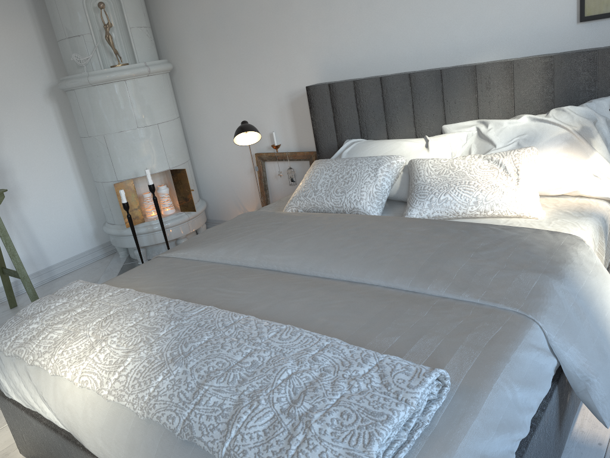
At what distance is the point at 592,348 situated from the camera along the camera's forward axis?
1.37 meters

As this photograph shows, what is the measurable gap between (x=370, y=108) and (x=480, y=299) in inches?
66.5

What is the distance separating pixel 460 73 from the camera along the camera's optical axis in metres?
2.49

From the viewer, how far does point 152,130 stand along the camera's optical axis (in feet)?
11.7

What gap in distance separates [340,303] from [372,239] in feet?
1.16

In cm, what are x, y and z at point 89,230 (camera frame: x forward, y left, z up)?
(409, 167, 6)

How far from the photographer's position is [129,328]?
1.47 m

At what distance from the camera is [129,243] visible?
3746mm

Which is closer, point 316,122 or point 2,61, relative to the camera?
point 316,122

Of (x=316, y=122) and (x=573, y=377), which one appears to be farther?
(x=316, y=122)

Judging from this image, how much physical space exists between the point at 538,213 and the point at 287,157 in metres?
1.91

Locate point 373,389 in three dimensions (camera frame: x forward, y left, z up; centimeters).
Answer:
(105, -14, -30)

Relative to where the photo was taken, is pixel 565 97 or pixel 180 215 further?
pixel 180 215

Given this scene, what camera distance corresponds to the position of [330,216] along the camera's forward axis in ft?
6.96

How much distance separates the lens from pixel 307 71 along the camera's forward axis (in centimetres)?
321

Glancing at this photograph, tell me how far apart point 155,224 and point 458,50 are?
2.26 meters

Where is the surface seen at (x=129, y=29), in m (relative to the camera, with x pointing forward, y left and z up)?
(3.41, 1.13, 1.35)

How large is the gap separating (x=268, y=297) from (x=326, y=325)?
11.0 inches

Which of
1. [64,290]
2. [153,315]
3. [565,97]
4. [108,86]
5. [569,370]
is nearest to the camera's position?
[569,370]

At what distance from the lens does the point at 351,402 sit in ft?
3.34

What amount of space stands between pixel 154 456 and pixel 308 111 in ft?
8.32

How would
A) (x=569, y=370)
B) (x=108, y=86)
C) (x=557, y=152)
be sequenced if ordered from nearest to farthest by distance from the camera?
(x=569, y=370)
(x=557, y=152)
(x=108, y=86)

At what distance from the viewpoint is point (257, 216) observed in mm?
2404
